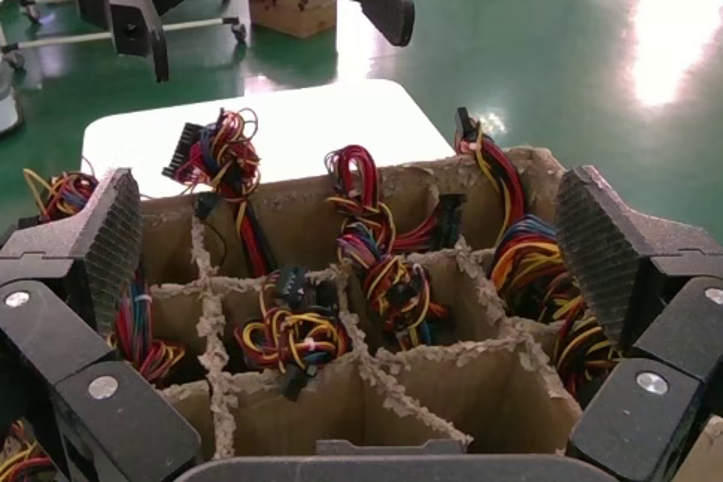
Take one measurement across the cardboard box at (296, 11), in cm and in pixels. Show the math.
Actual size ≈ 41.8 cm
Edge pixels: (250, 1), (335, 21)
Size in the image = sqrt((335 - 250)^2 + (21 - 1)^2) = 87 px
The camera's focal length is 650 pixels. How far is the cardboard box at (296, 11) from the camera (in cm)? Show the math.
Distance = focal length * actual size / size in the image = 650 * 41.8 / 87 = 312.3 cm
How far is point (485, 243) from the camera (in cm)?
55.1
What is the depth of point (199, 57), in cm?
295.5
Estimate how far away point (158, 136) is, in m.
1.094
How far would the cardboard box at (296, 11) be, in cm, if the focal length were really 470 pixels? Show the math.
Distance = focal length * actual size / size in the image = 470 * 41.8 / 87 = 225.8 cm
